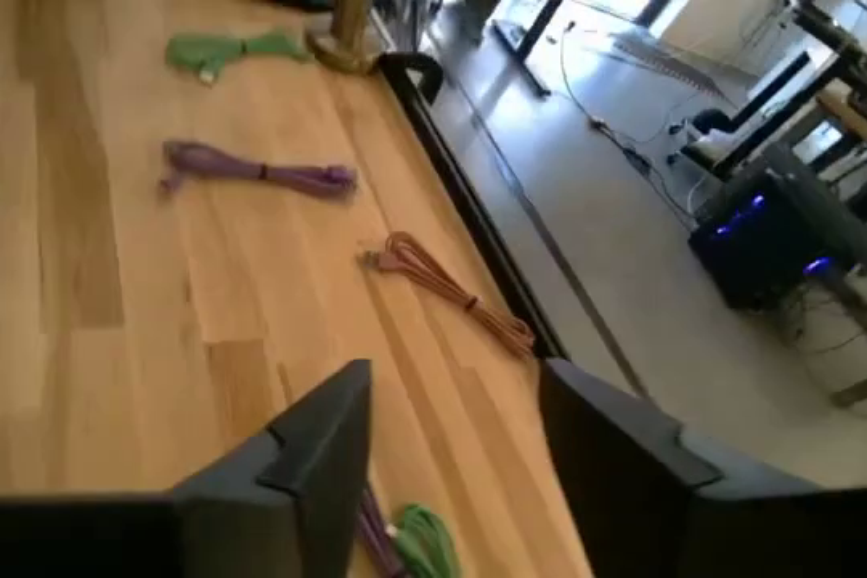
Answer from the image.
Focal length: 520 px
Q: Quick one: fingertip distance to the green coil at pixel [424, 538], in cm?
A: Estimated at 24.9 centimeters.
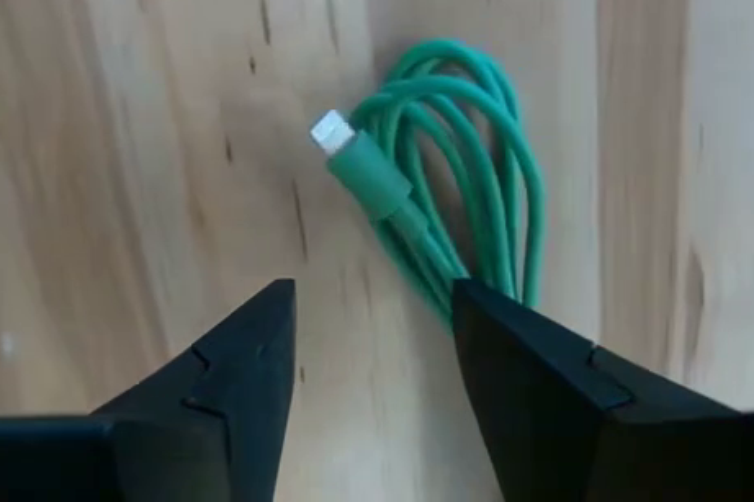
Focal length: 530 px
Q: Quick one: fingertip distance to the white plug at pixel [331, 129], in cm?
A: Estimated at 3.6 centimeters.
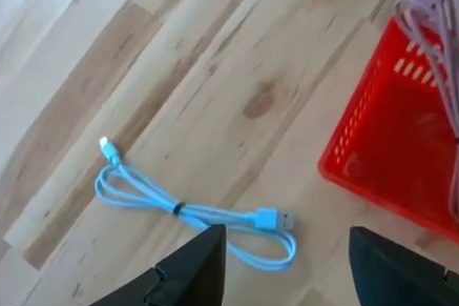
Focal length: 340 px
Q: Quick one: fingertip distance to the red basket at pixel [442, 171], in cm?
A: Estimated at 19.4 centimeters.
